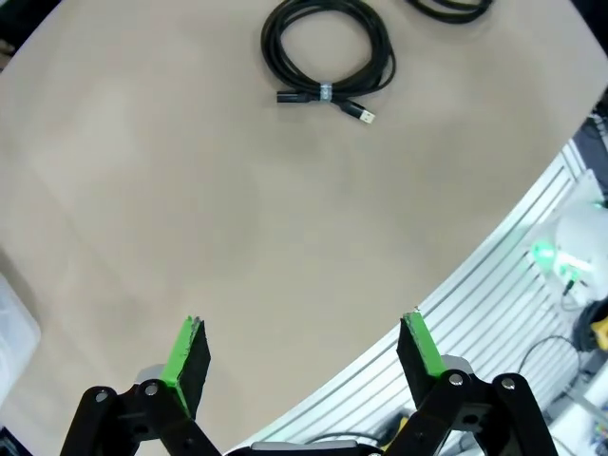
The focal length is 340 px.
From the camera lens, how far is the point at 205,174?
344mm

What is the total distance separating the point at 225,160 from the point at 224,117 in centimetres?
4.5

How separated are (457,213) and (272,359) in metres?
0.270

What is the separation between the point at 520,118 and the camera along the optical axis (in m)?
0.359

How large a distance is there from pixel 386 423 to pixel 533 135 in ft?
1.774

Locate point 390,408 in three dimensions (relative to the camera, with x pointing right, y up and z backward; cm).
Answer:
(16.0, -31.6, -56.3)

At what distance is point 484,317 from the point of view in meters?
0.551

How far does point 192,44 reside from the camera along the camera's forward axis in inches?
12.73

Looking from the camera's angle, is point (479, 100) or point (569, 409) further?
point (569, 409)

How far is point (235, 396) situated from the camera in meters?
0.379

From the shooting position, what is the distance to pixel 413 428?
0.241ft

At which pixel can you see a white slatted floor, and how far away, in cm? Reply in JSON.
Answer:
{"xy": [494, 304], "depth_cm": 54.9}

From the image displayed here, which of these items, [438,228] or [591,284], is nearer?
[438,228]

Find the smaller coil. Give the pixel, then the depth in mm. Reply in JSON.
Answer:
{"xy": [328, 57], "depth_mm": 336}

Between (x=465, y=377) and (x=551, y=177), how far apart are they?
62.0 centimetres

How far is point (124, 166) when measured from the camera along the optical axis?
33.6cm

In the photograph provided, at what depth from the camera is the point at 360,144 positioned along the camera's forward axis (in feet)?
1.150

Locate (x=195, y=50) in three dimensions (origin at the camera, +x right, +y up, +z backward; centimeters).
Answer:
(-11.7, 20.0, -32.5)

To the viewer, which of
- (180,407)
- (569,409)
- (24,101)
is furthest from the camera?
(569,409)
